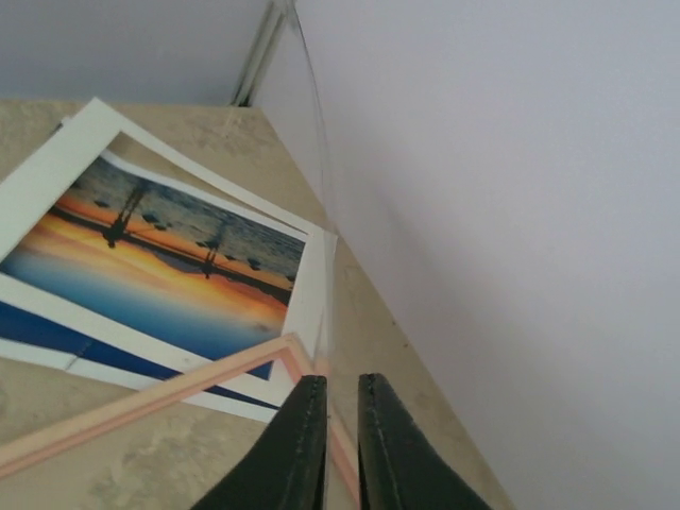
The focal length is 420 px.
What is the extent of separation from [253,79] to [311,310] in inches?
18.13

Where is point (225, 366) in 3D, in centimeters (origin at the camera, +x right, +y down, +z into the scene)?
(-12.7, 12.5, 45.9)

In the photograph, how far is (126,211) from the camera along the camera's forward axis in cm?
52.9

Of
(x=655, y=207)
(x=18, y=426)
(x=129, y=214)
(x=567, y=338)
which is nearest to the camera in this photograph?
(x=18, y=426)

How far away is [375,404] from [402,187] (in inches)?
21.28

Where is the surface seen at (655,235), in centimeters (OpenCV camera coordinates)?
(30.0, -1.7, 39.2)

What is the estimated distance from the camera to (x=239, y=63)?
742mm

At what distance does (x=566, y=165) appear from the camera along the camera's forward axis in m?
0.436

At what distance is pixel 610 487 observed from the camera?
47.1 centimetres

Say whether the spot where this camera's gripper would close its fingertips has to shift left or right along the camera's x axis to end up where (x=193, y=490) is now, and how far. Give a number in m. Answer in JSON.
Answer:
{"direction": "left", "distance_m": 0.141}

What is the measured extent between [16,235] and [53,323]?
0.101 meters

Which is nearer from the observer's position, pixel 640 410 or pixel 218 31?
pixel 640 410

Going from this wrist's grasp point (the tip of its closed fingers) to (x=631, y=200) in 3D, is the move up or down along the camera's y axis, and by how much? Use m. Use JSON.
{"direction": "up", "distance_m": 0.084}

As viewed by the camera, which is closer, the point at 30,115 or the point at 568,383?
the point at 568,383

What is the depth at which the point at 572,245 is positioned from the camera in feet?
1.470

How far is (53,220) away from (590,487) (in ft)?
2.304

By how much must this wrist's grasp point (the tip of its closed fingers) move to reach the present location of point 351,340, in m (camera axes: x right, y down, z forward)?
(0.015, 0.091, 0.494)

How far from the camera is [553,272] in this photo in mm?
469

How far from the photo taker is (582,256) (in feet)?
1.451

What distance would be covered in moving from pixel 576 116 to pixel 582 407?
0.325 metres

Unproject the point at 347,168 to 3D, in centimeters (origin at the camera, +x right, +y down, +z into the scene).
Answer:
(1.2, -13.5, 66.6)

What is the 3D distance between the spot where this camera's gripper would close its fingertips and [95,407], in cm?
39.6

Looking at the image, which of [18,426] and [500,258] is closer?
[18,426]

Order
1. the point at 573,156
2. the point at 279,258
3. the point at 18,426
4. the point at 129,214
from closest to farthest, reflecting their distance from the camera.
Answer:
the point at 18,426 → the point at 573,156 → the point at 129,214 → the point at 279,258

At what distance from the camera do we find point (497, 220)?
0.504 m

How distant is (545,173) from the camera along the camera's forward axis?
0.453m

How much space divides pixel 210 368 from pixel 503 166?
40.2 cm
